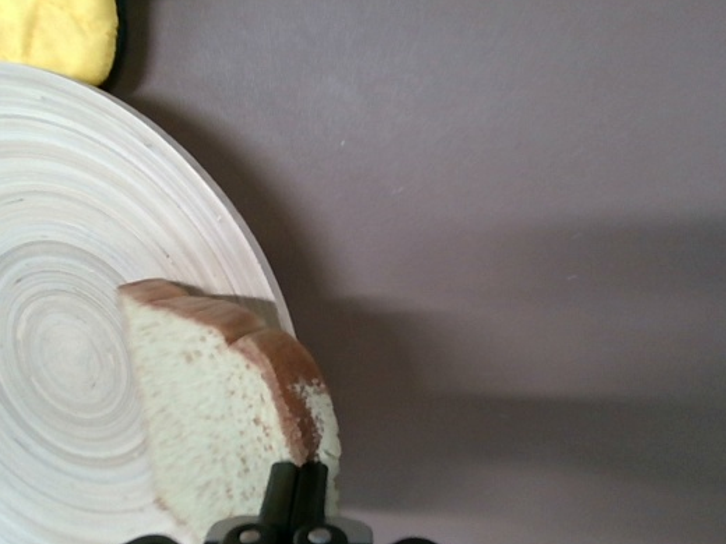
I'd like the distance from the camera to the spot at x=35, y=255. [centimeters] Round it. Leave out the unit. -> 28
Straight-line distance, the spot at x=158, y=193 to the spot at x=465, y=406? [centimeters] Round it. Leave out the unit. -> 17
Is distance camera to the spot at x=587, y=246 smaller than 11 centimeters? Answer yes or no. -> no
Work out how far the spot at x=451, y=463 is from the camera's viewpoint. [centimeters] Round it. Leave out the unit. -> 25
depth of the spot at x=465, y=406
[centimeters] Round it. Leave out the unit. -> 25
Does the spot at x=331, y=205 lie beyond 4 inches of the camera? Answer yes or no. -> yes
